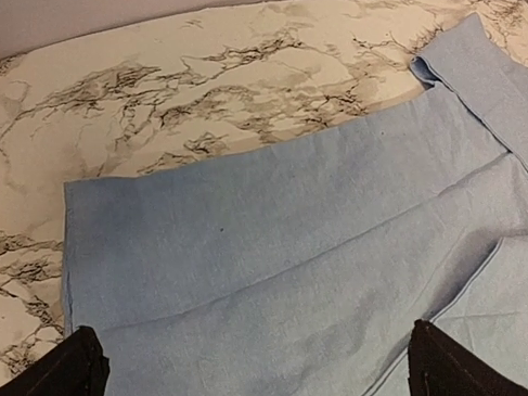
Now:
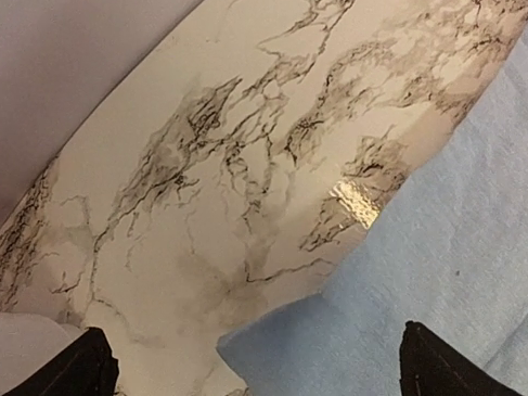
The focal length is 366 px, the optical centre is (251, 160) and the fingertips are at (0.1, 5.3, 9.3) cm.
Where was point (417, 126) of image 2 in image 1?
[242, 142]
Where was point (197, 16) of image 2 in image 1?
[159, 23]
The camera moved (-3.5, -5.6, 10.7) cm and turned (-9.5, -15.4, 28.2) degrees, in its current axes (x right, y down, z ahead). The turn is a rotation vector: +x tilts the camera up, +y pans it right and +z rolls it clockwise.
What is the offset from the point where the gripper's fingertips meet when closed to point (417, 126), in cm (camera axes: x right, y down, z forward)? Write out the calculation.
Same point in image 1: (242, 142)
Lens distortion: too large to triangulate
Estimated depth ≈ 17.2 cm
Right of the camera ≈ 8.4 cm
Down from the camera ≈ -1.7 cm
Offset = (right, down, depth) − fingertips = (8.4, -1.7, 17.2) − (0.1, 5.3, 9.3) = (8.3, -7.0, 7.9) cm
If I closed now, would that point be between the fingertips? no
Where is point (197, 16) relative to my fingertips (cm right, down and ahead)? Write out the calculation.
Same point in image 1: (159, 23)
Lens distortion: too large to triangulate
Estimated depth ≈ 22.8 cm
Right of the camera ≈ -3.6 cm
Down from the camera ≈ -9.5 cm
Offset = (right, down, depth) − fingertips = (-3.6, -9.5, 22.8) − (0.1, 5.3, 9.3) = (-3.7, -14.8, 13.5) cm
If I closed now, would that point be between the fingertips? no
